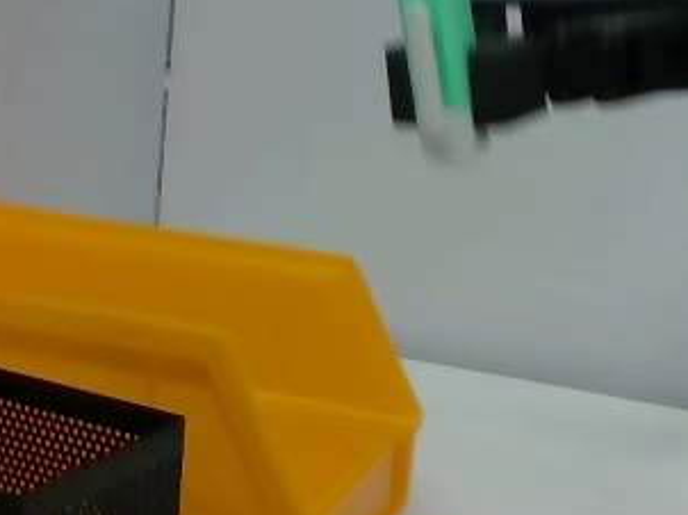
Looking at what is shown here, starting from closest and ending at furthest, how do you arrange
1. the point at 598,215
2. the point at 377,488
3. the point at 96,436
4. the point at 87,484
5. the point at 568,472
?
the point at 87,484 < the point at 96,436 < the point at 377,488 < the point at 568,472 < the point at 598,215

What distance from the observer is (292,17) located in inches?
33.74

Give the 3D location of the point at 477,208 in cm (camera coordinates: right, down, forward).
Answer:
(8.1, -3.0, 84.7)

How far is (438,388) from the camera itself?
80.3cm

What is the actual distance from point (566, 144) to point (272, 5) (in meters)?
0.20

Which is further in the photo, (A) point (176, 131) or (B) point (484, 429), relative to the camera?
(A) point (176, 131)

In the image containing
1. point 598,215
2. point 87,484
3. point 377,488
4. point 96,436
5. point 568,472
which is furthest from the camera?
point 598,215

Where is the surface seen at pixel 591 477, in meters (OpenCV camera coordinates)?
(0.119, 0.106, 0.684)

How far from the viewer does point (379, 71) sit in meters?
0.85

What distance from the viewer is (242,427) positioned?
43.1cm

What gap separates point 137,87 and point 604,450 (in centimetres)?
35.5

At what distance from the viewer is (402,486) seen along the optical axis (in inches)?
21.25

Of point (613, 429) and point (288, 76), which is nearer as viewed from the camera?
point (613, 429)

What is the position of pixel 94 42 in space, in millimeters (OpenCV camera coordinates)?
(-144, -125, 794)

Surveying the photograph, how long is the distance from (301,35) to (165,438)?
52.3cm

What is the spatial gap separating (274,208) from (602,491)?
306 millimetres

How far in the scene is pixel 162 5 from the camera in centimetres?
86.7

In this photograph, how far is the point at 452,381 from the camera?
820 mm

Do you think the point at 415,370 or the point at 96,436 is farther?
the point at 415,370

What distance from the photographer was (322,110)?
86.2 cm

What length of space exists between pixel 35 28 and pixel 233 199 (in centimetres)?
20.1

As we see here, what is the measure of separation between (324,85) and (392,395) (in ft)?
1.14

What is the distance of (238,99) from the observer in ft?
2.87
